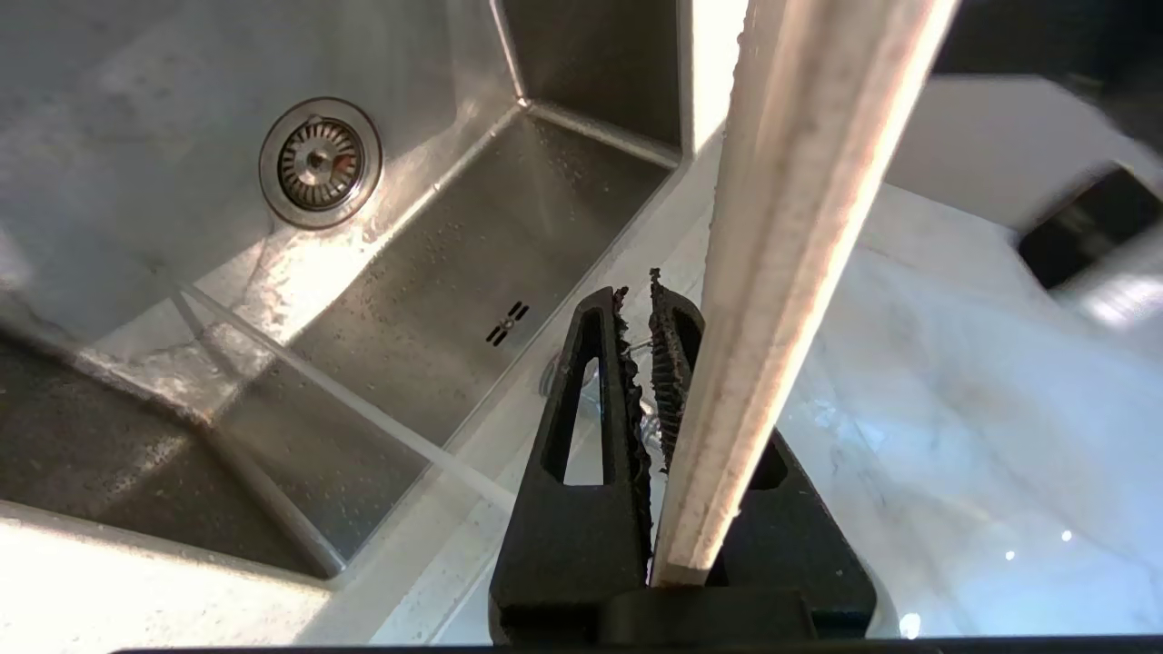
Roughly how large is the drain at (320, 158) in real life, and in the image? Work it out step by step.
Real size ≈ 11.3 cm
Edges: (320, 98), (320, 228)
Size in pixels = 228 - 98 = 130 px
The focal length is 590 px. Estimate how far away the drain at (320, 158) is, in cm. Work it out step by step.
Distance = focal length × real size / size in pixels = 590 × 11.3 / 130 = 51.3 cm
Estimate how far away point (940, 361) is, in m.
0.582
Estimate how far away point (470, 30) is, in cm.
56.8
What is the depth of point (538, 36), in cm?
58.4
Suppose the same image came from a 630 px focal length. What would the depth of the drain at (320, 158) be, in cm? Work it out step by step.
Distance = focal length × real size / size in pixels = 630 × 11.3 / 130 = 54.8 cm
